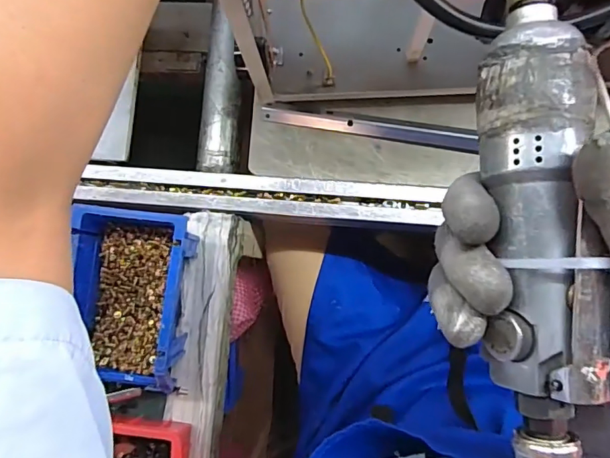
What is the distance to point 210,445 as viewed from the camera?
17.93 inches

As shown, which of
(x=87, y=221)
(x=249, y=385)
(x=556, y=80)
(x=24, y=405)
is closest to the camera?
(x=24, y=405)

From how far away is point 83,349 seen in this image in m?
0.185

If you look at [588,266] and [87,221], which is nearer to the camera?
[588,266]

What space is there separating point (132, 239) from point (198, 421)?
0.187 m

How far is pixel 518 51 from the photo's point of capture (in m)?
0.182

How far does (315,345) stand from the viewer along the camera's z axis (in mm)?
591

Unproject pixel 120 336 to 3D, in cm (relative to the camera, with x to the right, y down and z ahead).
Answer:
(-17.9, 10.3, 44.8)

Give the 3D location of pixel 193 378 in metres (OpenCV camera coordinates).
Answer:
(-0.111, 0.147, 0.461)

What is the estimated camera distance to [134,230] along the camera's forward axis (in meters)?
0.444

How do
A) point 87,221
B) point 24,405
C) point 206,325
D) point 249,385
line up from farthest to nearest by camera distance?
1. point 249,385
2. point 206,325
3. point 87,221
4. point 24,405

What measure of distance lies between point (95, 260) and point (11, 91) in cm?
31.6

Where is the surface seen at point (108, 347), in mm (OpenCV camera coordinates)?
(-187, 112, 441)

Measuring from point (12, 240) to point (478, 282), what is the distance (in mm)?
168

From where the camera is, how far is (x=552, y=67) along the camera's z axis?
6.94 inches

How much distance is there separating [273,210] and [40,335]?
0.346m

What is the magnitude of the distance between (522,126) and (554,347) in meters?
0.081

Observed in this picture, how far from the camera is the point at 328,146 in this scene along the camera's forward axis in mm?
502

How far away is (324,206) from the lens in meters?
0.499

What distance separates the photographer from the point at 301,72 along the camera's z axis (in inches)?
19.44

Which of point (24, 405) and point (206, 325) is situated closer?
point (24, 405)

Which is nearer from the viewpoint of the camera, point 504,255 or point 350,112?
point 504,255

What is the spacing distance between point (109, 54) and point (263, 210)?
1.075 ft
